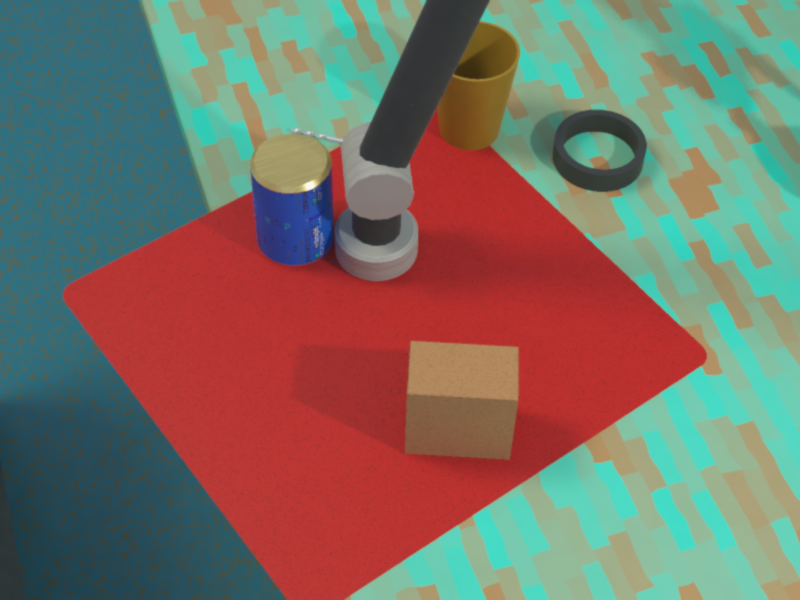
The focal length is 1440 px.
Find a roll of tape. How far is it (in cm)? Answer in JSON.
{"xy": [602, 125], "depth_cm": 147.4}
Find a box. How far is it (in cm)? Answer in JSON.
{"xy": [461, 399], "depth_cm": 116.7}
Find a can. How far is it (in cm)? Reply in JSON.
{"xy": [293, 199], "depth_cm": 128.6}
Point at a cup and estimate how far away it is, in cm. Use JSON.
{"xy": [479, 99], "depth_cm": 139.3}
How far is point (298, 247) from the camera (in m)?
1.34
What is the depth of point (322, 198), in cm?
130.6
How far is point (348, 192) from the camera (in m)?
1.26
